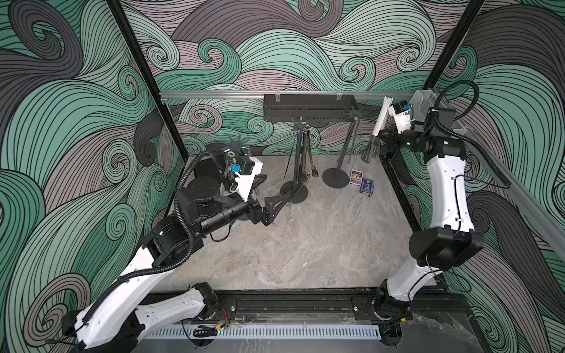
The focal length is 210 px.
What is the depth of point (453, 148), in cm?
51.8
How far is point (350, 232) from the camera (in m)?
0.945
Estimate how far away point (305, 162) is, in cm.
82.8
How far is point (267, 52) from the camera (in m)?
0.857
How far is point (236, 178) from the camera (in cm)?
43.7
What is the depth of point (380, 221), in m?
0.977
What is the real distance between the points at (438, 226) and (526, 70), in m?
0.533
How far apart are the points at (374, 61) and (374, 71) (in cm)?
4.3
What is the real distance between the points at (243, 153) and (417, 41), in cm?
78.7
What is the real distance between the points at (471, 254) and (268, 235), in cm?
66.6
